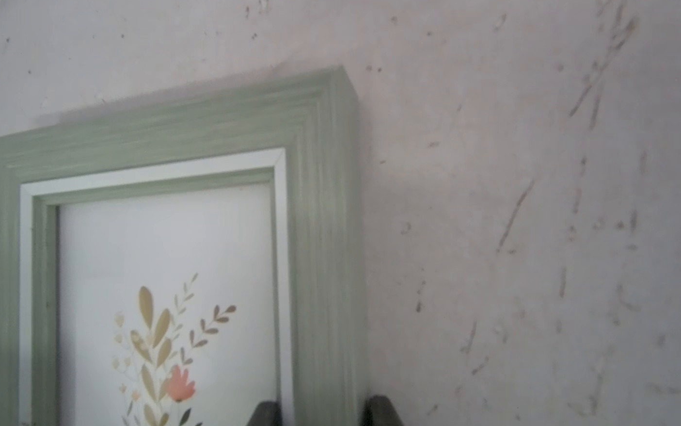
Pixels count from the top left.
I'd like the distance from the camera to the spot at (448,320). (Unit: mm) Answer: about 92 mm
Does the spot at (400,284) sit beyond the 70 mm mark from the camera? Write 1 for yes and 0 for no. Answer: 1
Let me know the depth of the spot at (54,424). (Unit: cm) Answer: about 11.2 cm
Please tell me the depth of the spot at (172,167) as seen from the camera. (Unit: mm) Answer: about 108 mm
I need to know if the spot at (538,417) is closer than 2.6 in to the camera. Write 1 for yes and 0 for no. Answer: 0
